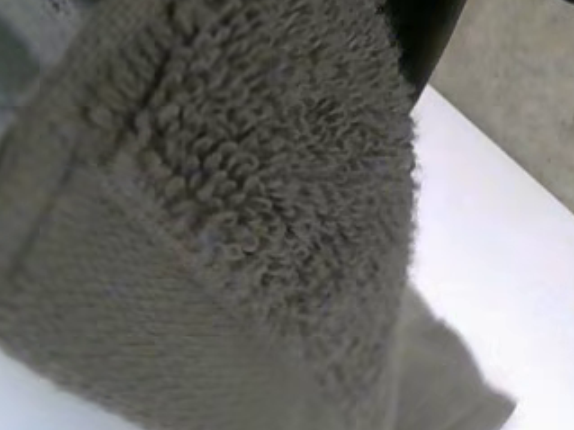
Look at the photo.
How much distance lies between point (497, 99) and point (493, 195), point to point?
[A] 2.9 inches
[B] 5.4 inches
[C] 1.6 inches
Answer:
[B] 5.4 inches
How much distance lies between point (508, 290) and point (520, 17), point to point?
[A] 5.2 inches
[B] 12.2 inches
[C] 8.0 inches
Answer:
[B] 12.2 inches
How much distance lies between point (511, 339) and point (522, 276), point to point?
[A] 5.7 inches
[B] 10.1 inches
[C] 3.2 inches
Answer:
[C] 3.2 inches
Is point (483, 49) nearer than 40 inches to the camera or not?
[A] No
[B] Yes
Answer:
[B] Yes
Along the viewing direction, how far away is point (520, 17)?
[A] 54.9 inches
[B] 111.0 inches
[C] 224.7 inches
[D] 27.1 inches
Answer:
[D] 27.1 inches
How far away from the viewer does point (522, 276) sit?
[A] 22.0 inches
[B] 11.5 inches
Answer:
[A] 22.0 inches
